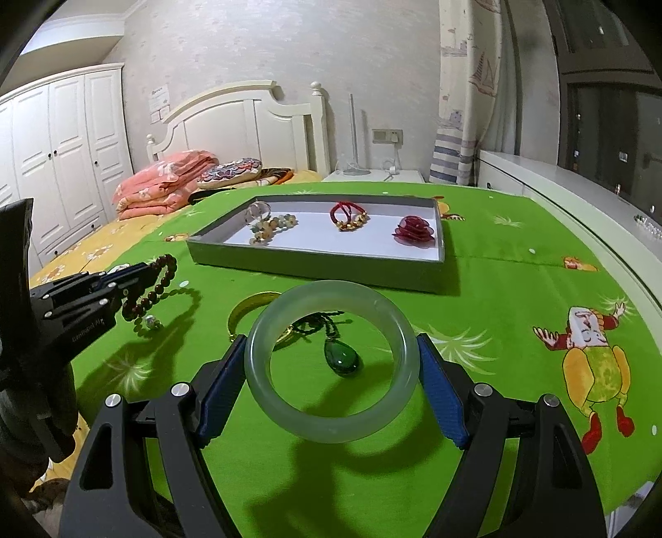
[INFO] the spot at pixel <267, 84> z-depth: 117.6 cm
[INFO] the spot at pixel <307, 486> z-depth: 9.5 cm
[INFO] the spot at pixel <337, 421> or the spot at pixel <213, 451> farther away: the spot at pixel <213, 451>
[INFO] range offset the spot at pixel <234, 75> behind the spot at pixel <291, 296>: 107.8 cm
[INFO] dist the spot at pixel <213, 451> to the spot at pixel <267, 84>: 165.8 cm
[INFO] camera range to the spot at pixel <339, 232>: 32.2 cm
